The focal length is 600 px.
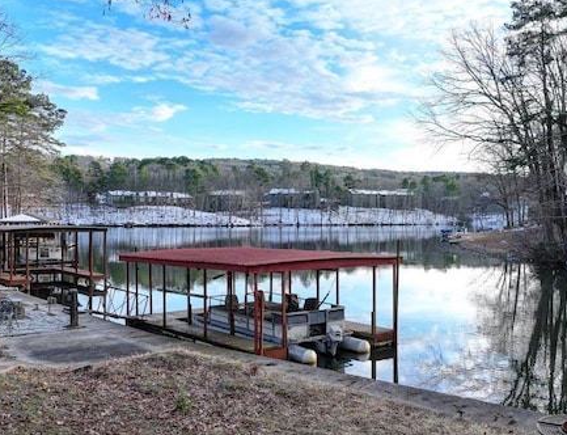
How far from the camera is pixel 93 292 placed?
22.7m

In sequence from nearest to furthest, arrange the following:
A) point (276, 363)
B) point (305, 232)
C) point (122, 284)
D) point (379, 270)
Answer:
point (276, 363)
point (122, 284)
point (379, 270)
point (305, 232)

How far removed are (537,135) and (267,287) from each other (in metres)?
18.5

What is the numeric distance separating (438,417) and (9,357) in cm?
641

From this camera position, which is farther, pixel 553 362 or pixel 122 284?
pixel 122 284

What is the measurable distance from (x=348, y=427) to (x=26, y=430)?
2.99 m

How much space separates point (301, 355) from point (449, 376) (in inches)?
118

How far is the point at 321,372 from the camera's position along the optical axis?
886 centimetres

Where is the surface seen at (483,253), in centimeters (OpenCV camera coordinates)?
(1449, 261, 4342)

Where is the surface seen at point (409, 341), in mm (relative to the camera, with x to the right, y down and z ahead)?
(3242, 3199, 15484)

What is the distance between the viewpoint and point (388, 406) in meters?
6.96

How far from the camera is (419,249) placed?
159 ft

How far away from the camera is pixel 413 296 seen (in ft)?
74.0

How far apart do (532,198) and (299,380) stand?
1166 inches

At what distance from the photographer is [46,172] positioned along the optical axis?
44270 millimetres

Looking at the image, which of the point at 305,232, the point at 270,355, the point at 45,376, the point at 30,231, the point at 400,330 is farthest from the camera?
the point at 305,232

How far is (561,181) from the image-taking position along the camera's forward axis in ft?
106

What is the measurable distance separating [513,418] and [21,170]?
39173mm

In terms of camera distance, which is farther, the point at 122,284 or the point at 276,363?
the point at 122,284

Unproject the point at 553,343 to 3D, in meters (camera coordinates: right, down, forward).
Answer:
(6.59, 3.09, 14.69)

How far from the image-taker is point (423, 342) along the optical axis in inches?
601

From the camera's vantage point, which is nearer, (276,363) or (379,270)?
(276,363)

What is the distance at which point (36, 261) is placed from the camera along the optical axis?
25.2 m
